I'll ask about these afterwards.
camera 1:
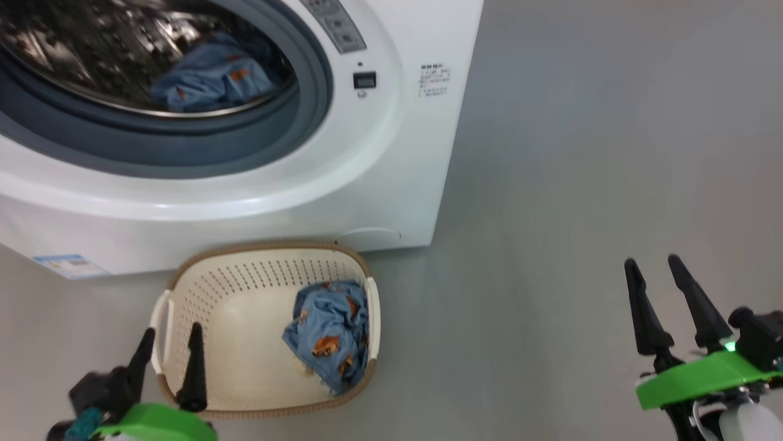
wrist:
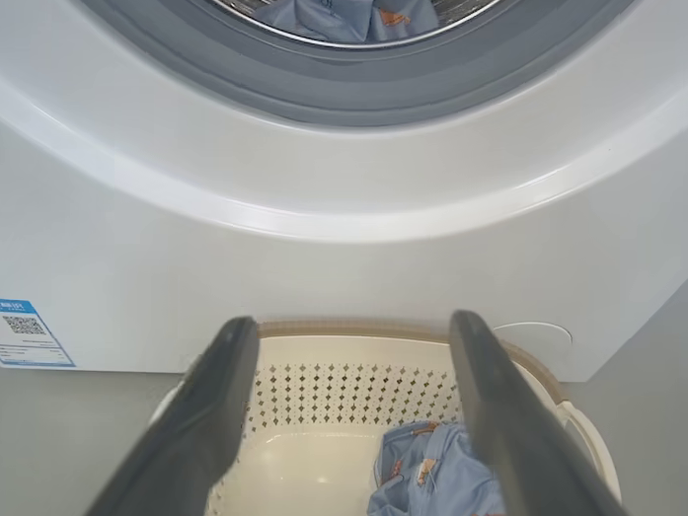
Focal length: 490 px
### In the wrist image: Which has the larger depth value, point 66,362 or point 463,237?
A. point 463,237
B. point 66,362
B.

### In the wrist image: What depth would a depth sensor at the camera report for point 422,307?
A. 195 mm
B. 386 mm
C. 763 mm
B.

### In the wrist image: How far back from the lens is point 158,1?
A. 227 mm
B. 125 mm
A.

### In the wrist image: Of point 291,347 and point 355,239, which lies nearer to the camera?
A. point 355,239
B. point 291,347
A.

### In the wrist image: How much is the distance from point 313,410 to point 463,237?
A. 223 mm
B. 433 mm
A.

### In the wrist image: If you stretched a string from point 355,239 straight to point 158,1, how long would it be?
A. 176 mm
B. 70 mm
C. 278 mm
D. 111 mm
A.

